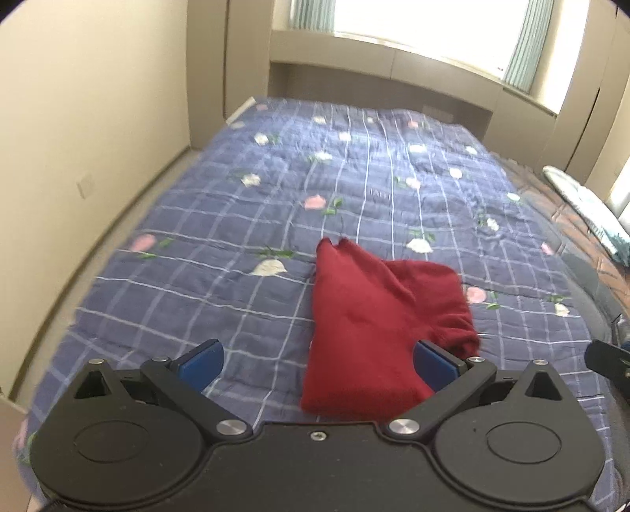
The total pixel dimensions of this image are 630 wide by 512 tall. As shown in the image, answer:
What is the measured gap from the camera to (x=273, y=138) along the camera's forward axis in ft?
2.718

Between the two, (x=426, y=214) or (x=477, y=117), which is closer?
(x=426, y=214)

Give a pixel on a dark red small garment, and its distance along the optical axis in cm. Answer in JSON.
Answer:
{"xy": [374, 327], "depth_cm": 36.9}

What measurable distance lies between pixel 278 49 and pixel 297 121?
0.847m

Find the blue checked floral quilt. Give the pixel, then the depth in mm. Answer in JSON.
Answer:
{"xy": [236, 220], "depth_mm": 547}

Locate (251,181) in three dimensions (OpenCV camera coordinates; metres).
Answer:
(-0.155, -0.207, 0.647)

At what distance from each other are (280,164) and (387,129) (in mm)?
545

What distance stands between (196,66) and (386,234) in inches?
68.00

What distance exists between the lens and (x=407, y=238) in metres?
0.574

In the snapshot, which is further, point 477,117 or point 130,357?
point 477,117

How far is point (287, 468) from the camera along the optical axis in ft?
0.158

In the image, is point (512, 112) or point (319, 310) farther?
point (512, 112)

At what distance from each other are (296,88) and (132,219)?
4.787 feet

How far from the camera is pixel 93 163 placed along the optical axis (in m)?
0.975

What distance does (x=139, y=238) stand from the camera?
485 millimetres

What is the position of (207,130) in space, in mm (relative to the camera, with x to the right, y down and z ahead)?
(-758, -962, 1754)

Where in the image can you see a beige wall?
[79,117]

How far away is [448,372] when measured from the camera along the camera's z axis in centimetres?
10.6

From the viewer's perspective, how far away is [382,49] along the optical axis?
1266 mm

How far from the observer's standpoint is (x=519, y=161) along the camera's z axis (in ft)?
5.152
